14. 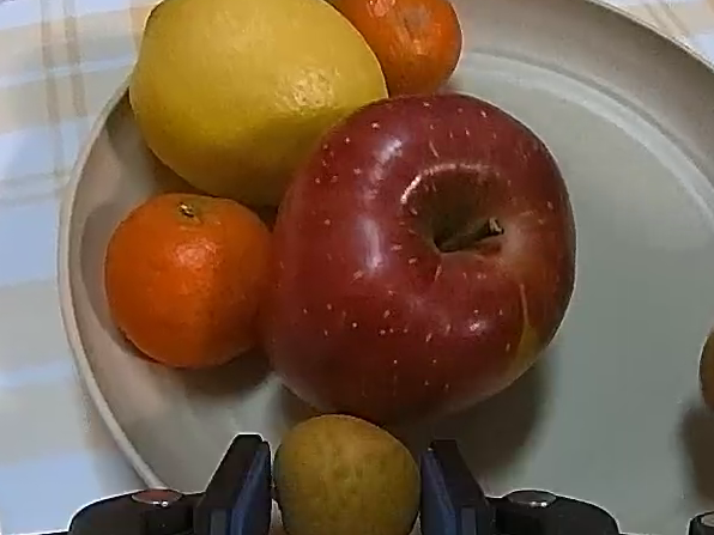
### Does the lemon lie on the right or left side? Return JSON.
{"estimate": "left"}

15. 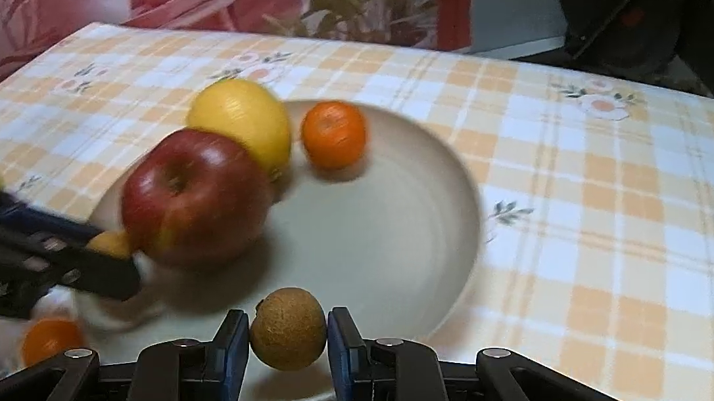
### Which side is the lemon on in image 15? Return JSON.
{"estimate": "left"}

